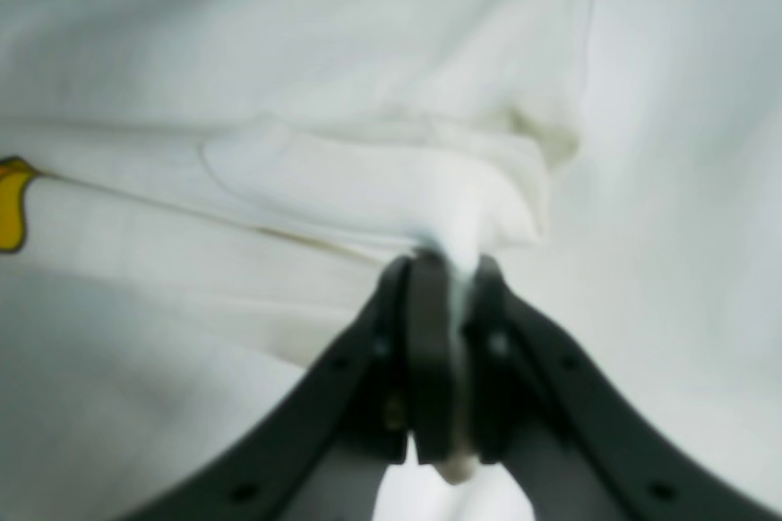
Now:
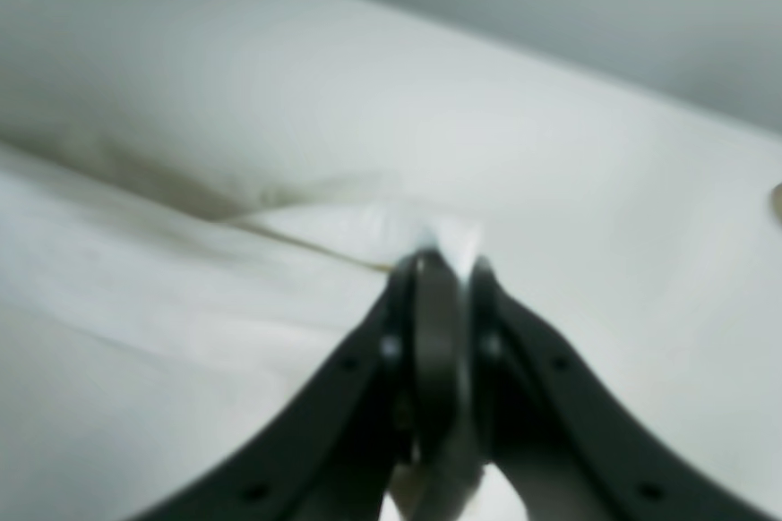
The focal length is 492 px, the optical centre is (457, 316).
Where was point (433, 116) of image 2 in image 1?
out of view
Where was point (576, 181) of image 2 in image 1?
out of view
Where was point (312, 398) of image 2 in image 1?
on the gripper
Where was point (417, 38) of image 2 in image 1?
out of view
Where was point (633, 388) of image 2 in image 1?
out of view
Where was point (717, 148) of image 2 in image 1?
out of view
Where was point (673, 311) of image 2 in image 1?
out of view
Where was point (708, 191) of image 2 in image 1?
out of view
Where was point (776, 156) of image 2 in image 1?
out of view
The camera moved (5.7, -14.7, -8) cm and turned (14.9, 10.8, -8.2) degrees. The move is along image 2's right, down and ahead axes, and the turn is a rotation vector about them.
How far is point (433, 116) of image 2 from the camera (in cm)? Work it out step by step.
Match in image 1: out of view, so can't triangulate
Depth by eye ≈ 43.4 cm
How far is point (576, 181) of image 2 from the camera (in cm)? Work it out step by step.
Match in image 1: out of view, so can't triangulate
Depth by eye ≈ 42.1 cm
